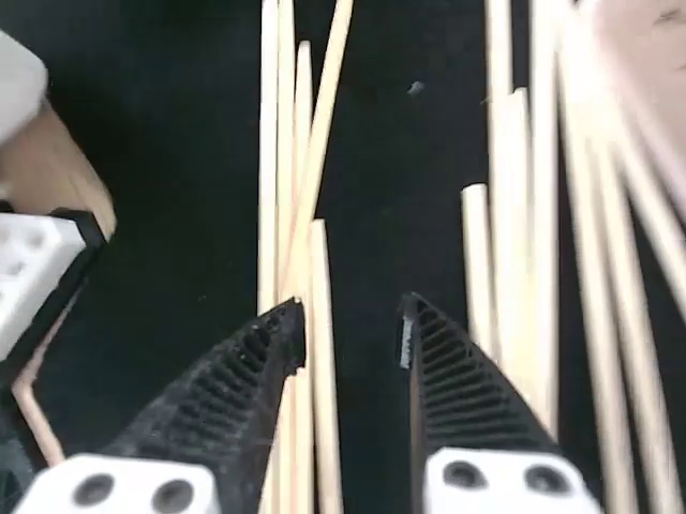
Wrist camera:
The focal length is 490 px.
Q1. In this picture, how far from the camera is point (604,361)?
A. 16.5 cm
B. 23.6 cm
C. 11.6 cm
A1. A

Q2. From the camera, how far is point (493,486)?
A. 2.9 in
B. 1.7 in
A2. A

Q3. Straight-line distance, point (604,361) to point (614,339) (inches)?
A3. 0.3 in

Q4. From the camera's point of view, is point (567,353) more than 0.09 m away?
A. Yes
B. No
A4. A

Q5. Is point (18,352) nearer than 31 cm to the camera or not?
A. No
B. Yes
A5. B

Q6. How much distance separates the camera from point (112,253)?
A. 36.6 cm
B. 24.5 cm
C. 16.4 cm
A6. C

